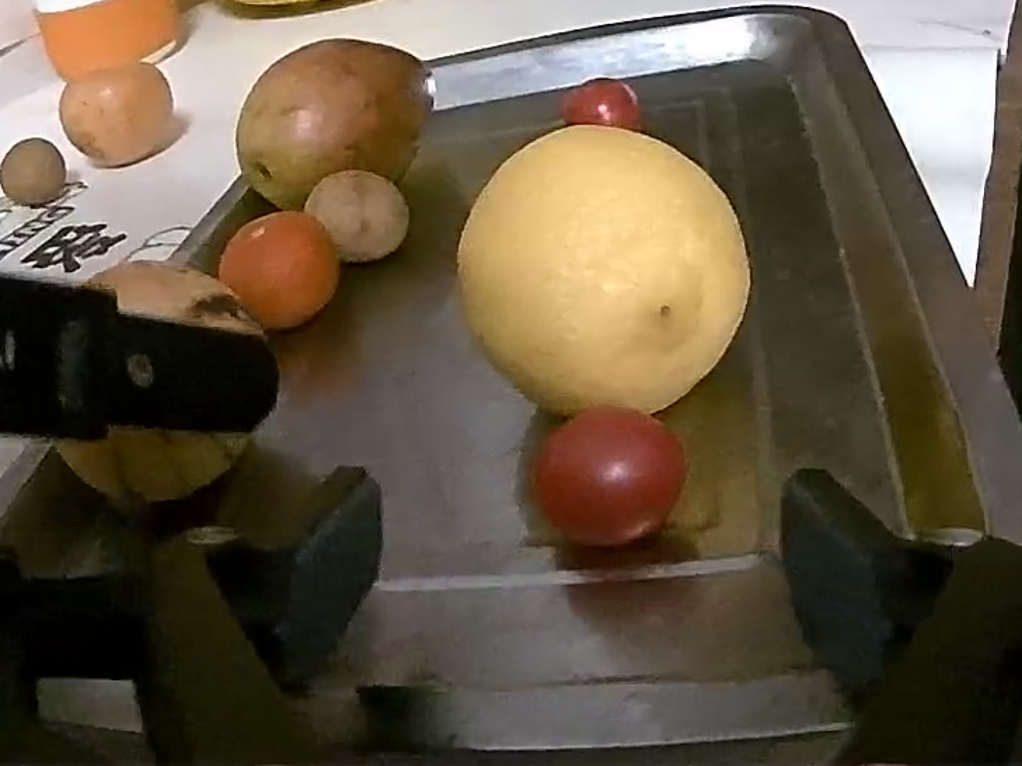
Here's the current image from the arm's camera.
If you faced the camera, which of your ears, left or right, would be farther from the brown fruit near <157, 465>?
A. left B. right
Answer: A
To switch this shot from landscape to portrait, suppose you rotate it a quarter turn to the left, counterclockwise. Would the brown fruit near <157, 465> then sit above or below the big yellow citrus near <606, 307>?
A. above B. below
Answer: B
